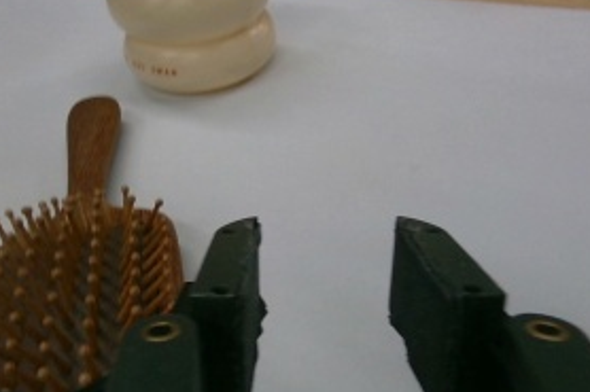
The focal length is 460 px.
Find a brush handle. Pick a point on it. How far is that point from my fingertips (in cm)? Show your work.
Where the fingertips would meet: at (324, 253), depth ≈ 11.2 cm
Brush handle: at (92, 119), depth ≈ 26.3 cm
Ahead = object depth - fingertip depth = 26.3 - 11.2 = 15.1 cm
Right of the fingertips ≈ -12.0 cm
Down from the fingertips ≈ -6.7 cm
Distance = sqrt(ahead^2 + right^2 + down^2) = sqrt(15.1^2 + (-12.0)^2 + (-6.7)^2) = 20.4 cm
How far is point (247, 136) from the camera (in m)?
0.26
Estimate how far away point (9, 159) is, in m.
0.27
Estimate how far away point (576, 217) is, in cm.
19.5
